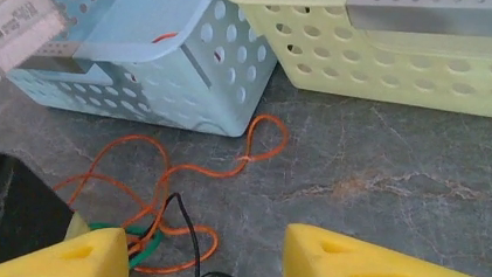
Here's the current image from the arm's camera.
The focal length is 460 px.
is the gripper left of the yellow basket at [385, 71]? Yes
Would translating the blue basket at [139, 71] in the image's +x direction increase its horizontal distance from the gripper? No
